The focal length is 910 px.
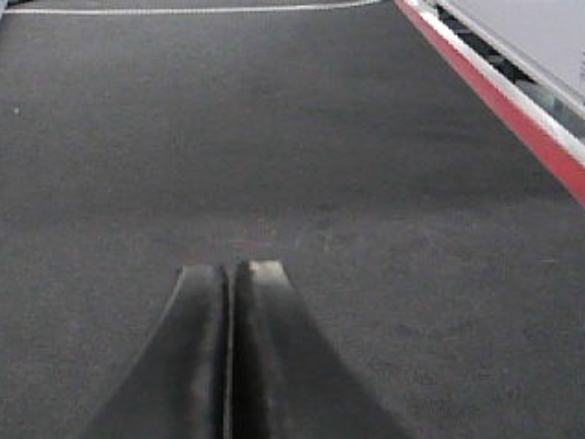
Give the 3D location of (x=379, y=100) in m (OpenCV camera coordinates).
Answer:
(0.086, -0.118, 0.901)

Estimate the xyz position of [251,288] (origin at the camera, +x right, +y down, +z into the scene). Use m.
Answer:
(-0.005, 0.009, 0.117)

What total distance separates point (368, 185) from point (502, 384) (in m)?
0.258

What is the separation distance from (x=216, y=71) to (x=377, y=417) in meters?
0.938

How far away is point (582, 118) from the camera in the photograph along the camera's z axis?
78.7cm

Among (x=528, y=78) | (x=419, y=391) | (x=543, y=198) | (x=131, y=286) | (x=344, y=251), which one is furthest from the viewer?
(x=528, y=78)

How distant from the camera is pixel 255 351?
0.102 metres

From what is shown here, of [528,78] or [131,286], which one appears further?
[528,78]

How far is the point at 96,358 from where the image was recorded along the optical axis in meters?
0.484

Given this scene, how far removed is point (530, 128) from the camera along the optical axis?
82.4cm

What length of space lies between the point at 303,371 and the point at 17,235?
0.553 meters

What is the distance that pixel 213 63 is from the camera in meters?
1.039

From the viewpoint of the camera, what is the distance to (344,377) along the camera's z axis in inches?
3.83

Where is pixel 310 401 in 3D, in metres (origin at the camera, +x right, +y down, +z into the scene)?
(0.002, 0.017, 0.091)

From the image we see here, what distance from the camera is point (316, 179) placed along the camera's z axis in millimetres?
714

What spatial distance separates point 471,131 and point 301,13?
1.723 feet

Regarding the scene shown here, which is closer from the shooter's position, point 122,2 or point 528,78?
point 528,78

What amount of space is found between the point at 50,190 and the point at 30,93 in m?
0.276

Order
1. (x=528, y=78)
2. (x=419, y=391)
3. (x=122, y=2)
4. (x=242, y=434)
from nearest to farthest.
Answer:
(x=242, y=434), (x=419, y=391), (x=528, y=78), (x=122, y=2)

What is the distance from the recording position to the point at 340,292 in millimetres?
552

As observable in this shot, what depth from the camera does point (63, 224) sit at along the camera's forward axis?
63.3cm

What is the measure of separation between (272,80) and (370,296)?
18.62 inches

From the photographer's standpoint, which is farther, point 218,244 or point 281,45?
point 281,45
